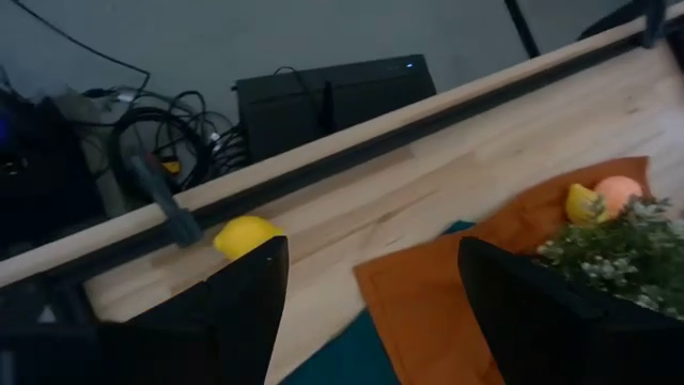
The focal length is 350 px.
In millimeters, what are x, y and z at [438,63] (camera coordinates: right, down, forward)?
(392, -551, 1435)

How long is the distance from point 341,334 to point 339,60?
1.17 meters

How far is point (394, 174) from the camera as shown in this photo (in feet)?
1.29

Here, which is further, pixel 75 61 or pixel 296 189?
pixel 75 61

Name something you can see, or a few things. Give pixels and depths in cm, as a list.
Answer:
- yellow lemon (247, 234): 30.8 cm

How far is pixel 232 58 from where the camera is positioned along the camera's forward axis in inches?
47.66

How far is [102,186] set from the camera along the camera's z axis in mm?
914

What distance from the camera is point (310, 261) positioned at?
0.35 meters

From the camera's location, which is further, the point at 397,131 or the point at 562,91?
the point at 562,91

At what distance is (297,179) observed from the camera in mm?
351

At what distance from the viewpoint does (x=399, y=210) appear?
388mm

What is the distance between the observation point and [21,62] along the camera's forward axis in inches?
40.61

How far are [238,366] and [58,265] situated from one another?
0.31 m

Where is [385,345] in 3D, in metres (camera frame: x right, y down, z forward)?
(0.043, 0.156, 0.360)

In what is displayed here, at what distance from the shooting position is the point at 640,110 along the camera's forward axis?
50.6 centimetres

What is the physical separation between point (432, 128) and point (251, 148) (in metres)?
0.42

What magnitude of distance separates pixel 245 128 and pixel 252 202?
43.0 cm

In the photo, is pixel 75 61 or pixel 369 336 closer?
pixel 369 336
